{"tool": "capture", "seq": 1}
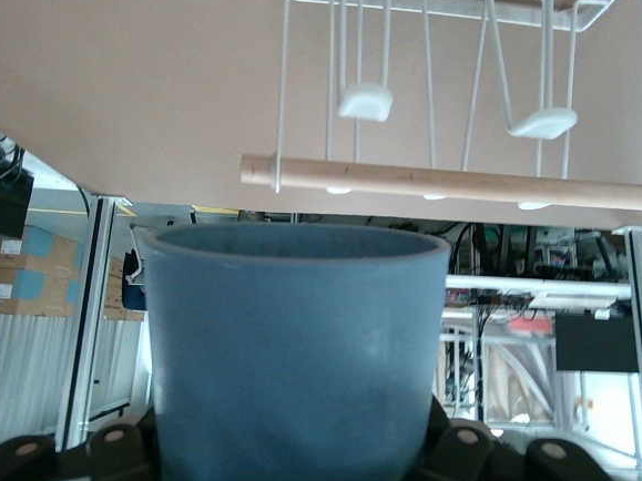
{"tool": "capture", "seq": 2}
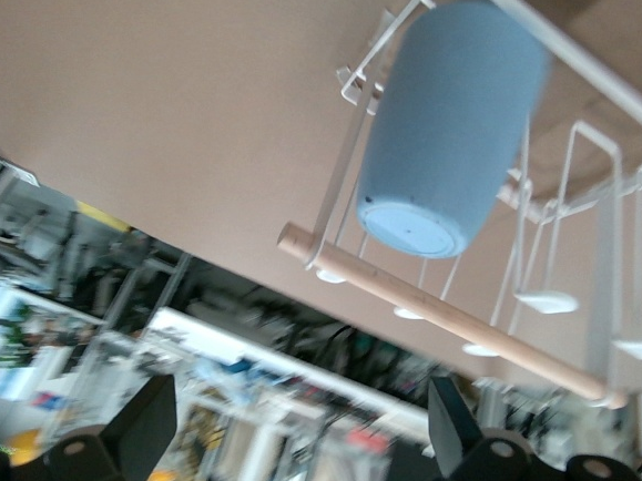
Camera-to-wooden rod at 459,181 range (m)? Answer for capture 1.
roughly 0.218 m

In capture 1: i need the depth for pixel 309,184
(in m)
roughly 0.216 m

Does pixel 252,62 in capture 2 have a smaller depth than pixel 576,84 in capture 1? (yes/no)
yes

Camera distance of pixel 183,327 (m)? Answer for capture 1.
roughly 0.088 m

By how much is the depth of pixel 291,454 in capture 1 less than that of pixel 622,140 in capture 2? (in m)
0.221 m

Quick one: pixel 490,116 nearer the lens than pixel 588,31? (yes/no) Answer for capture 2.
yes

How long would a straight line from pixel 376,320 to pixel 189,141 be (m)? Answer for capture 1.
roughly 0.569 m

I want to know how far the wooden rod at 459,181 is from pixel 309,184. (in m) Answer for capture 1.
roughly 0.076 m

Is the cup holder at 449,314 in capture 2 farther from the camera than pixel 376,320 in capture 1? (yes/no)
yes

